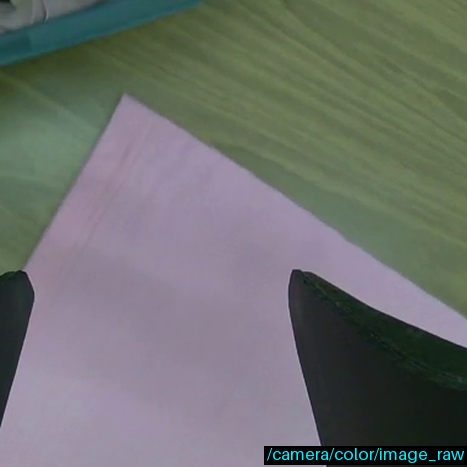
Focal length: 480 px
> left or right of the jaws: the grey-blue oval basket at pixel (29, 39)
left
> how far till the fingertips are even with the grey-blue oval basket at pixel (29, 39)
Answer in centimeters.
9.2
